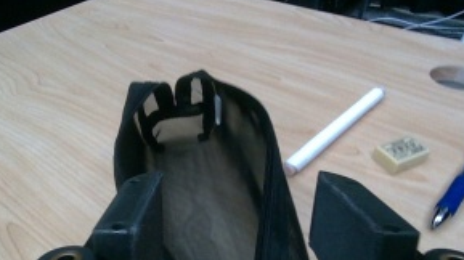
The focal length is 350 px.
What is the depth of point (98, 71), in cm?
40.8
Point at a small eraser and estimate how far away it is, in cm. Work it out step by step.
Position in the image: (398, 154)
Endpoints: (378, 162), (425, 146)
Span in pixels = sqrt((425 - 378)**2 + (162 - 146)**2) = 50 px
Physical span ~ 3.6 cm
Distance from the camera = focal length * physical span / span in pixels = 350 * 3.6 / 50 = 25.2 cm
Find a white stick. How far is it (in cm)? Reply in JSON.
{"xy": [313, 148], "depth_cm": 27.1}
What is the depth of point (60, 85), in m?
0.390
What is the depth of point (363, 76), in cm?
36.0
